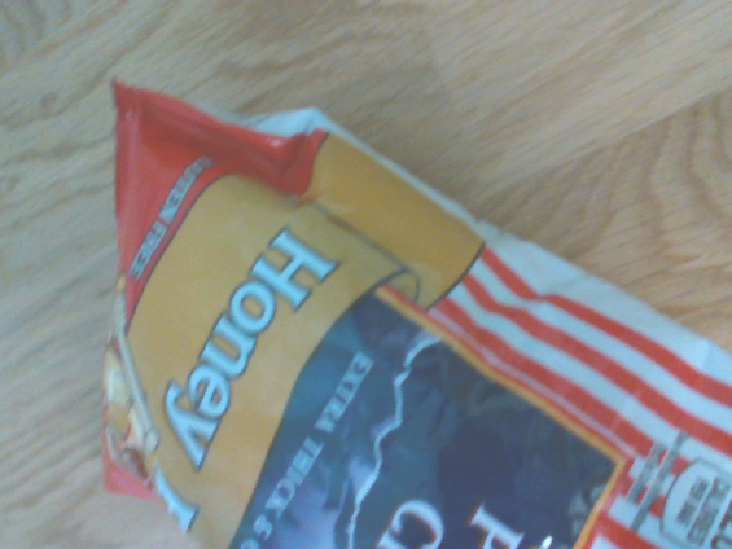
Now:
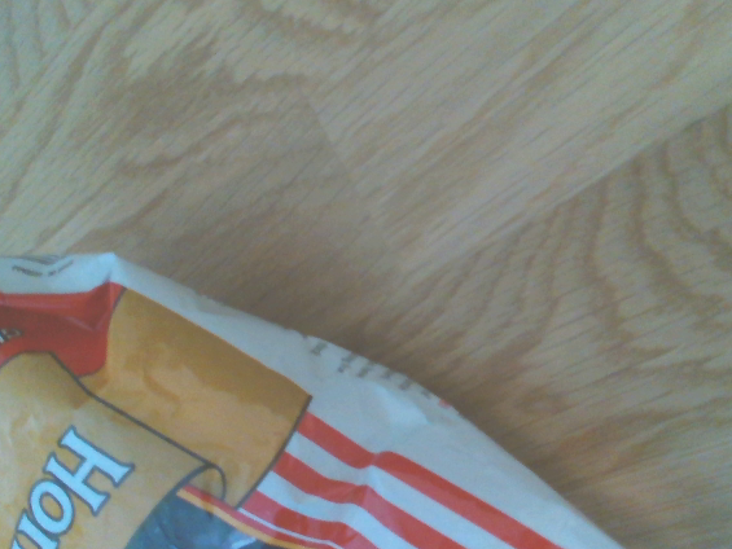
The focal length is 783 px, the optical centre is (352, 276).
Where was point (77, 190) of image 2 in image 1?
[170, 83]
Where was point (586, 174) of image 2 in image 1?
[655, 113]
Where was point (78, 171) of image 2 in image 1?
[176, 66]
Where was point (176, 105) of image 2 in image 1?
[293, 18]
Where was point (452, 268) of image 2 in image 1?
[529, 180]
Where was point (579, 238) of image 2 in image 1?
[641, 163]
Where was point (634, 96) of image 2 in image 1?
[702, 57]
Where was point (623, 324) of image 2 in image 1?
[665, 234]
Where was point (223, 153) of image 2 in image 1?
[331, 65]
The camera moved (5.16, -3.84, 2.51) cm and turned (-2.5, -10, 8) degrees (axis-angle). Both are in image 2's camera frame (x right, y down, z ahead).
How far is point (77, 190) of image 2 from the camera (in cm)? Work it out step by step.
In image 1: (170, 83)
Lens distortion: small
Without the rotation = (170, 83) rotated by (2.5, 10, -8) degrees = (281, 70)
Shift in x = 281 − 77 = 204 px
Pixels from centre = 281 − 352 = -71 px
Depth = (focal length × move right − pixels from centre × move ahead) / shift = (783 × 5.16 − (-71) × 2.51) / 204 = (4040.28 − (-178.21)) / 204 = 4218.49 / 204 = 20.7 cm
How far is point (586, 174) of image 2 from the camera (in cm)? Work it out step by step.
In image 1: (655, 113)
Lens distortion: small
Without the rotation = (655, 113) rotated by (2.5, 10, -8) degrees = (798, 6)
Shift in x = 798 − 586 = 212 px
Pixels from centre = 798 − 352 = 446 px
Depth = (focal length × move right − pixels from centre × move ahead) / shift = (783 × 5.16 − 446 × 2.51) / 212 = (4040.28 − 1119.46) / 212 = 2920.82 / 212 = 13.8 cm
